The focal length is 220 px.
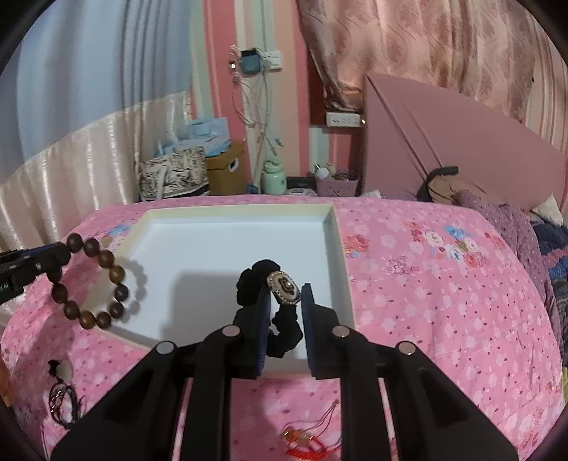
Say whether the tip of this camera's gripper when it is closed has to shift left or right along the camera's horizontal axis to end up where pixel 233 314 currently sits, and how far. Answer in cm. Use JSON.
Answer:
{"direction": "left", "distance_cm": 5.7}

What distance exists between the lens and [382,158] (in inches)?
31.50

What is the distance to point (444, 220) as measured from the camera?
0.324 metres

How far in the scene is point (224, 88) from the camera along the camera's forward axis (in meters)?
0.804

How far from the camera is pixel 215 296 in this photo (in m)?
0.243

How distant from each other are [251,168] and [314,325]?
1046mm

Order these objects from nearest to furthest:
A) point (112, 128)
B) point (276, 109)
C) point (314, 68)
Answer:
1. point (112, 128)
2. point (314, 68)
3. point (276, 109)

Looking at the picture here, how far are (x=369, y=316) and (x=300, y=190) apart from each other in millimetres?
862

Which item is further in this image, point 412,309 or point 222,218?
point 222,218

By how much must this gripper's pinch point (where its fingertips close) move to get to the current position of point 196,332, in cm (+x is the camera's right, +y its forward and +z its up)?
(-9.7, 7.8, -7.1)

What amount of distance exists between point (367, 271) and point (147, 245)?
34.4 centimetres

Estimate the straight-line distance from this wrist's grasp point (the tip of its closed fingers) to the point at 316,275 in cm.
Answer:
13.9

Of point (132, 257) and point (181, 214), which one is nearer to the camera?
point (132, 257)

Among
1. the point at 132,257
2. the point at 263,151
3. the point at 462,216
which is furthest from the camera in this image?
the point at 263,151

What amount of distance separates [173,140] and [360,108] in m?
0.860

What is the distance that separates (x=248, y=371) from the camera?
6.1cm

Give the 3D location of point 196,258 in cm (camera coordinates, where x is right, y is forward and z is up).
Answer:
(-12.5, 29.4, -3.6)

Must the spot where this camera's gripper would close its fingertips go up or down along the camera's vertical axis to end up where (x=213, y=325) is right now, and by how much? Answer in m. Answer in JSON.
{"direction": "down", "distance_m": 0.064}

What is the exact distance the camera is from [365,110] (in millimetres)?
725

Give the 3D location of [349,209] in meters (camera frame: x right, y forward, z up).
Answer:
(0.110, 0.357, 0.040)

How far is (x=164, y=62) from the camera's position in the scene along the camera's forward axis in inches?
23.52

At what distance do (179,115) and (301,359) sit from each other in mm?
1106

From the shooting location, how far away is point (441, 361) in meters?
0.149

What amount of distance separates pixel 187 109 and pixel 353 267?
40.79 inches

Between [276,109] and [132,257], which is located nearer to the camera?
[132,257]

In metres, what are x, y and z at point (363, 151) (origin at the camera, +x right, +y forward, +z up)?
(0.327, 0.815, 0.335)

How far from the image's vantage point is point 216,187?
0.809 metres
